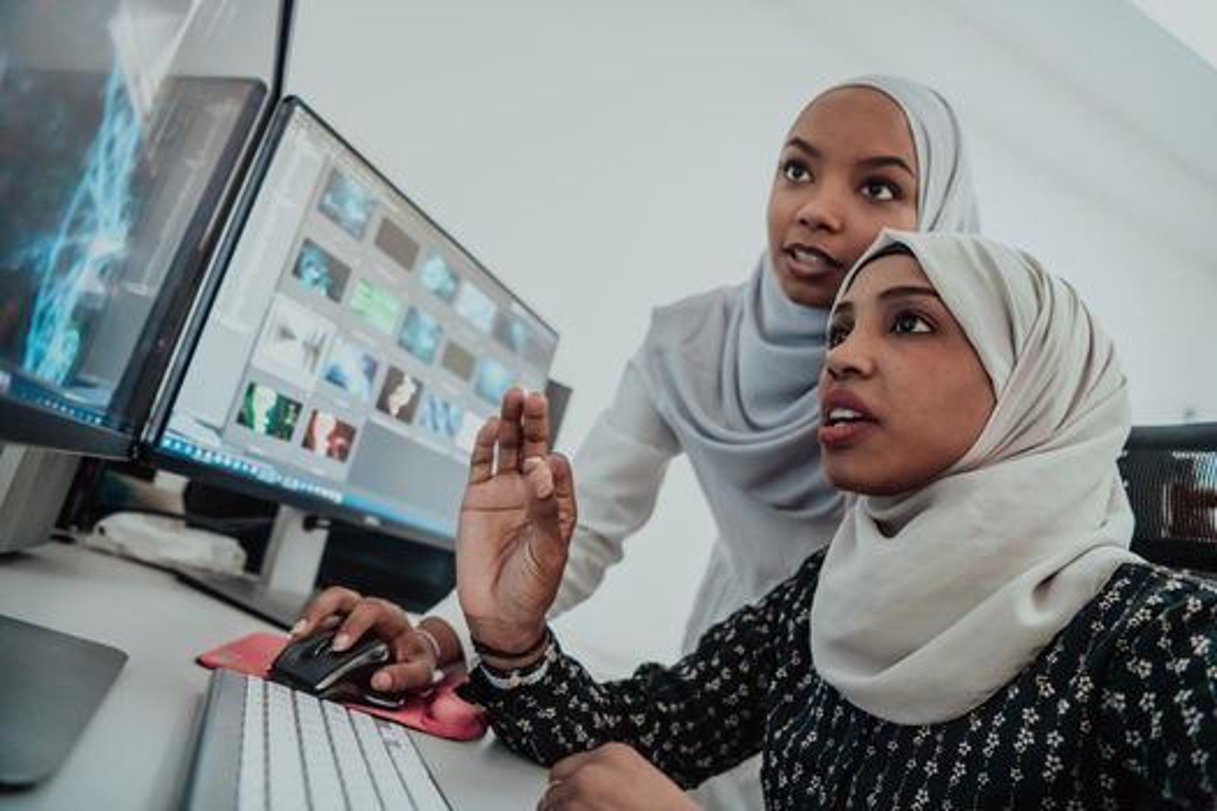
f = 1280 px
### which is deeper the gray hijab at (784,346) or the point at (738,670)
The gray hijab at (784,346).

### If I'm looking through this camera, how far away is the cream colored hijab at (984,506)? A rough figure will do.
About 0.9 metres.

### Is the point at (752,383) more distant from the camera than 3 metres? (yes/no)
No.

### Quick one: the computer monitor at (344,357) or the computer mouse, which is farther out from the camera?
The computer monitor.

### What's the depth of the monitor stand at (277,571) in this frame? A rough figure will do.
About 1.4 metres.

